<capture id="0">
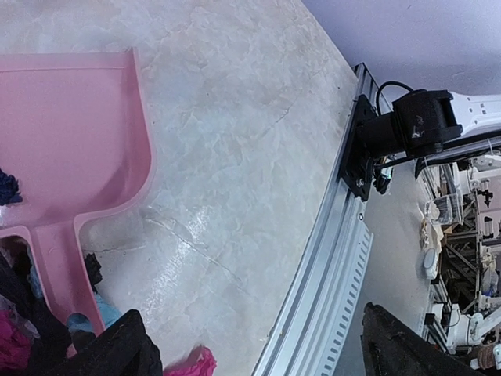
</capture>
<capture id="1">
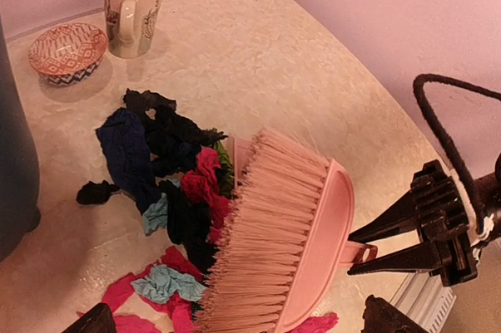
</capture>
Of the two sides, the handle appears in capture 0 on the left.
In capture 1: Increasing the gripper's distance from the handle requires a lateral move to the left.
